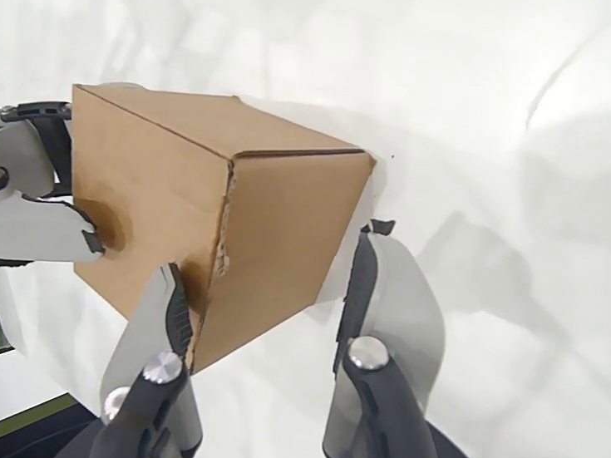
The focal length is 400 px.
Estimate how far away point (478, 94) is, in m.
0.13
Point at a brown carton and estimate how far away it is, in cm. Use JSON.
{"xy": [242, 195], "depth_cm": 11.1}
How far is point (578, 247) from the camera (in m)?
0.12
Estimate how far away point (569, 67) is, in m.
0.11
